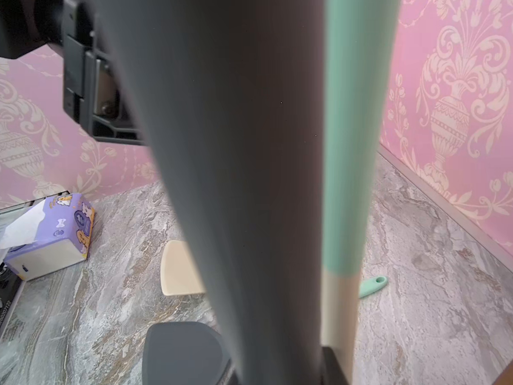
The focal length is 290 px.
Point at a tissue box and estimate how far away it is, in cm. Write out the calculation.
Position in the image: (58, 223)
Edge pixels: (37, 203), (60, 268)
Apparent size = sqrt((60 - 37)**2 + (268 - 203)**2) = 69 px
True size ~ 12.2 cm
Depth = focal length * true size / apparent size = 290 * 12.2 / 69 = 51.3 cm
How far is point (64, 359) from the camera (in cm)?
37.9
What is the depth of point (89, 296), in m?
0.448
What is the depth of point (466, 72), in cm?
41.8
